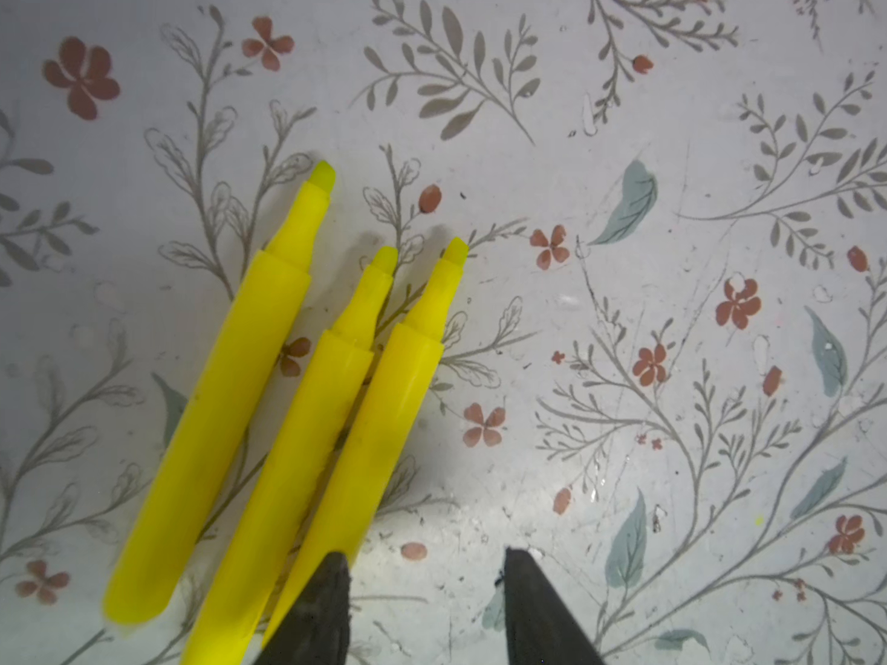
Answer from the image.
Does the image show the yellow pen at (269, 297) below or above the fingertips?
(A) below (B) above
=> B
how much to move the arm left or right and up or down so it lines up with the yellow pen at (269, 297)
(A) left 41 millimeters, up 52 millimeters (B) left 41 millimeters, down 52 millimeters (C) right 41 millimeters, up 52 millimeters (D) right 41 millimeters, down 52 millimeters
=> A
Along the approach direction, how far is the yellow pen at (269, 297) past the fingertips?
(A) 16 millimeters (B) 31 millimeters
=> B
